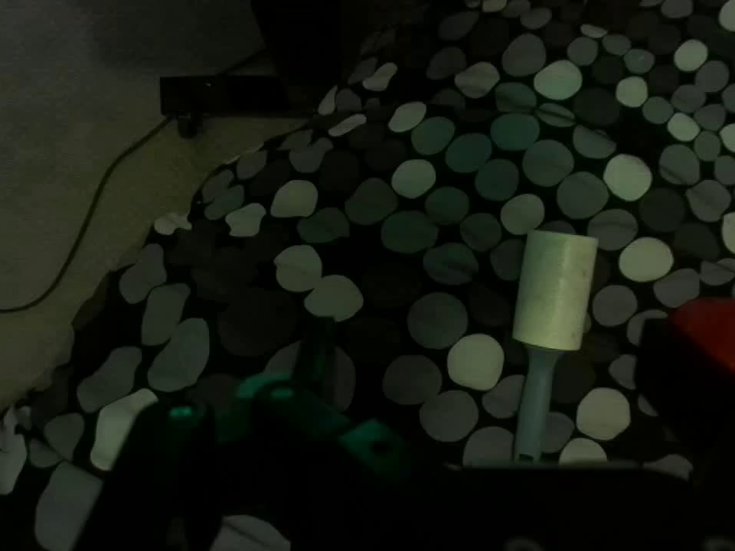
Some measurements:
Which is farther away in this picture, the point at [319, 235] or the point at [66, 298]? the point at [66, 298]
Now find how far the lint roller seen at [555, 286] is from the dotted bedspread seen at [382, 284]. Answer in mm. 154 millimetres
depth from camera for the lint roller seen at [555, 286]
Answer in mm. 480 millimetres
